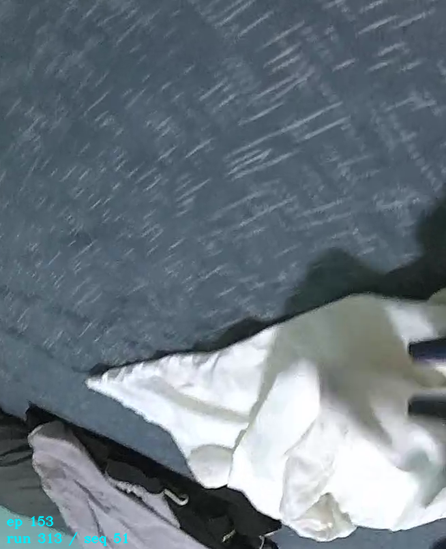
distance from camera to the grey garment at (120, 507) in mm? 629
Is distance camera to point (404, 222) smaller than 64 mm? No
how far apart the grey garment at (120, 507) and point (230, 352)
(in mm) 554
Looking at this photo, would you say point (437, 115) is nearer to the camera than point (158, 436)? Yes
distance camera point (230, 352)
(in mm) 240
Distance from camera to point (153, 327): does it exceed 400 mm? No
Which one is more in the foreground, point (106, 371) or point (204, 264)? point (204, 264)
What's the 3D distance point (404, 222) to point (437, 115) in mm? 44
